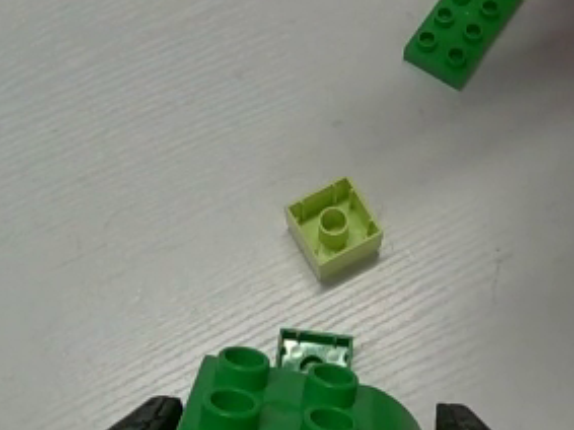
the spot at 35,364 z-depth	14 in.
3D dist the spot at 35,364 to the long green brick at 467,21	10 in.
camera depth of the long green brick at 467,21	16 in.
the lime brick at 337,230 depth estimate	14 in.
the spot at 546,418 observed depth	13 in.
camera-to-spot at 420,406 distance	13 in.
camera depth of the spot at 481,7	16 in.
